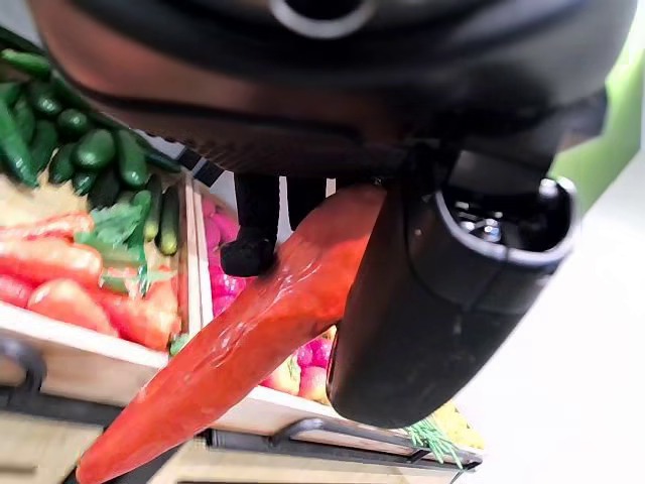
**Check whether the distance from the camera to the spot at (x=114, y=357) is below 40 cm.**
yes

**Determine the distance from the spot at (x=273, y=444) to the spot at (x=281, y=301). Measure in cm. Just the number.**
38.0

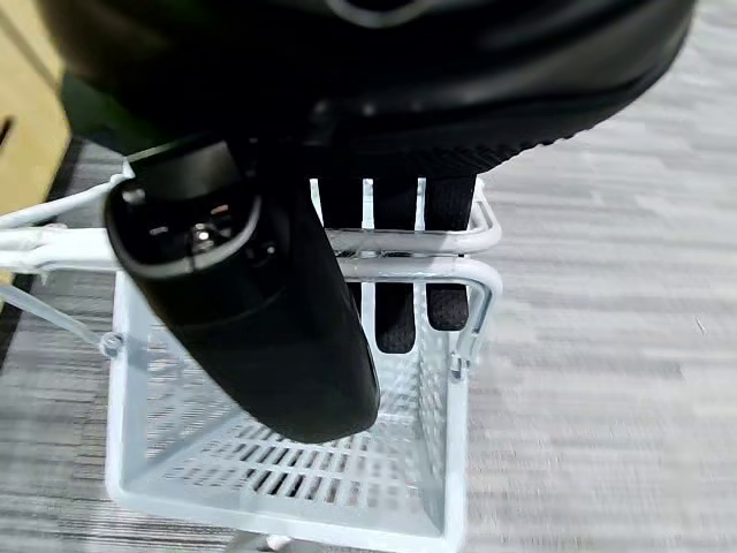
**Check whether the distance from the camera to the spot at (x=336, y=330) is below 3 cm.**
no

**Determine the distance from the spot at (x=336, y=330) to the spot at (x=526, y=361). Measure in cm. Just the number.**
65.8

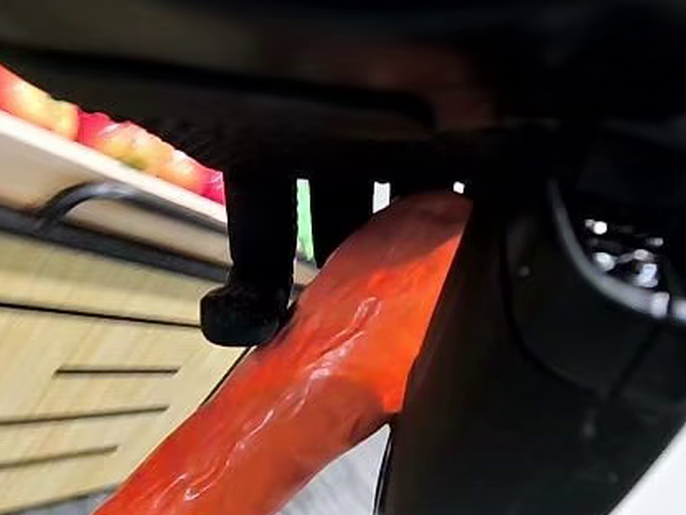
**Check whether the distance from the camera to the spot at (x=157, y=426) is below 66 cm.**
no

**Determine the distance from the spot at (x=221, y=479) to the spot at (x=43, y=0). Measure in cm. Just the number.**
8.9

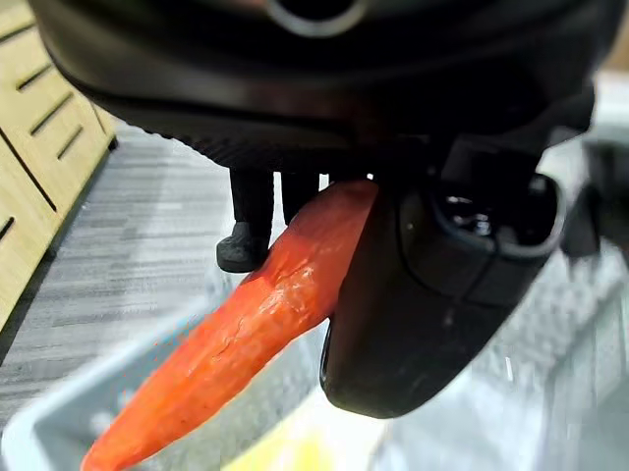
**Check whether the distance from the camera to the spot at (x=411, y=329) is below 4 cm.**
no

**Determine the distance from the spot at (x=312, y=315) to the spot at (x=180, y=218). Measure in cm. Just the number.**
99.3

